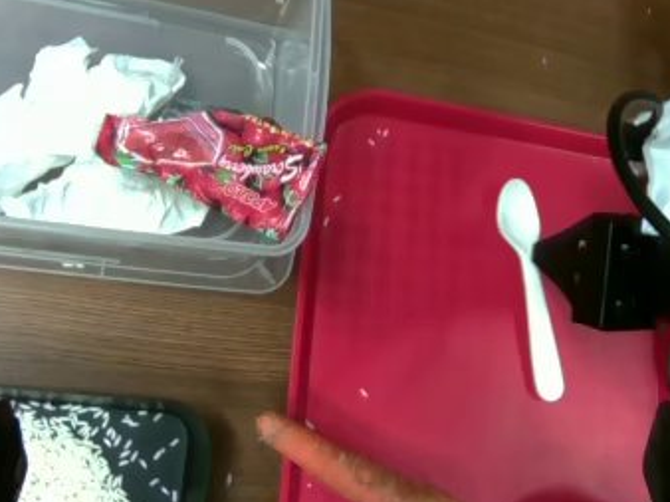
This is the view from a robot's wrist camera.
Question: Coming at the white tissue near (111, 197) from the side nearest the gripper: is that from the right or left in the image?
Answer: right

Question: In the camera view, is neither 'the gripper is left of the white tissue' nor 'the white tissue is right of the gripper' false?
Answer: no

